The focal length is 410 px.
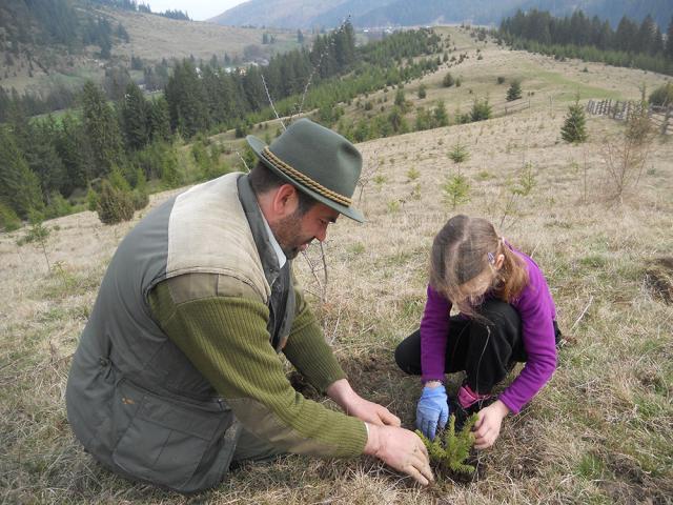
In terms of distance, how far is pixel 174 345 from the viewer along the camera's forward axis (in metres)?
1.49

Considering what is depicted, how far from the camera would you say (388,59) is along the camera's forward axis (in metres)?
79.6

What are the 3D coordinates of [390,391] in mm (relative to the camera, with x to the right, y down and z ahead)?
(326, 838, 2484)

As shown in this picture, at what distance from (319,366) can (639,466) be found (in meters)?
1.47

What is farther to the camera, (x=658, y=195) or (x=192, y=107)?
(x=192, y=107)

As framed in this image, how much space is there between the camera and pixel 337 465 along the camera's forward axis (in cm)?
193

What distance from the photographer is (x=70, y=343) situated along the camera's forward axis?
3361mm

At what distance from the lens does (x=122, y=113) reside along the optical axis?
52406mm

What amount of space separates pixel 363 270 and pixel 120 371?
3053 millimetres

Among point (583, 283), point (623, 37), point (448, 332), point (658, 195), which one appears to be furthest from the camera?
point (623, 37)

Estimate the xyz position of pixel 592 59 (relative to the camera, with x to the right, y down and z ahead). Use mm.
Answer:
(37333, -28134, 60250)

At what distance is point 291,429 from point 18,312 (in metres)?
4.41

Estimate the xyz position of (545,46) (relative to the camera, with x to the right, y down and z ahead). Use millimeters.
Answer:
(35232, -34700, 69750)

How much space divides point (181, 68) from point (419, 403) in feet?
218

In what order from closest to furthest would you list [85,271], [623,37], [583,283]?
1. [583,283]
2. [85,271]
3. [623,37]

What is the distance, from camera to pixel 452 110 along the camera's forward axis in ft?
145

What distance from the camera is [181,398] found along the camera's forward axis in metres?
1.62

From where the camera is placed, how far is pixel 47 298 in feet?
16.7

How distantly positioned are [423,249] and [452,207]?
3.89m

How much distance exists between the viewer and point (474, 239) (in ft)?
5.80

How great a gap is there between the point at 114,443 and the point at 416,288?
264 cm

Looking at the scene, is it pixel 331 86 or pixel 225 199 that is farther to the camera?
pixel 331 86
